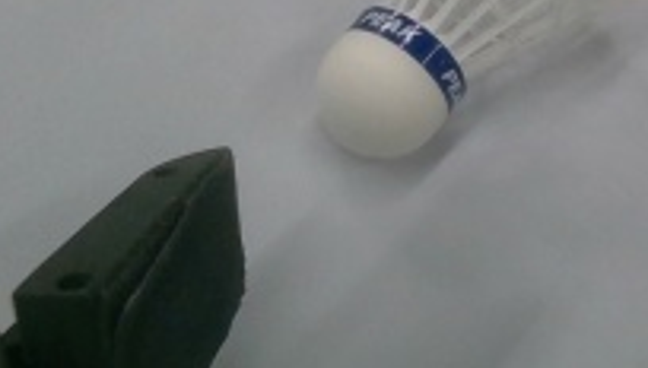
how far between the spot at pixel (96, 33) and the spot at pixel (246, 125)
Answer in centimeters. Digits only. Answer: 3.6
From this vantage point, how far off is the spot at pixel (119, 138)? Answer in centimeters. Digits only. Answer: 13.4
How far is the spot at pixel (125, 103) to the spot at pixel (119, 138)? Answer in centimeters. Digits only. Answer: 0.8
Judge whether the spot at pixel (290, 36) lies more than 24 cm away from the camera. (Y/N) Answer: N
